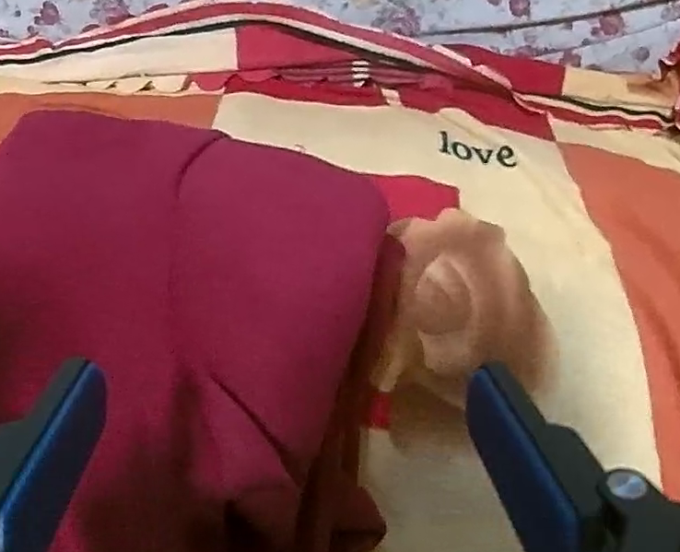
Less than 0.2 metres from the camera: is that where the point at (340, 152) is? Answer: No.
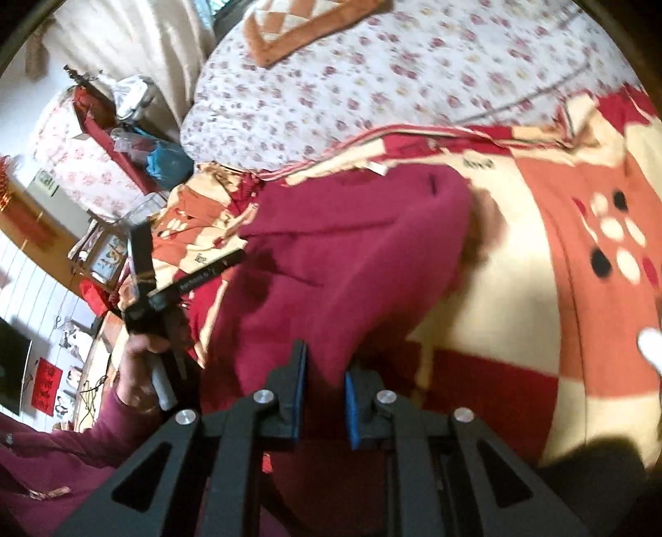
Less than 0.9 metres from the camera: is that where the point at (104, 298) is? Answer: No.
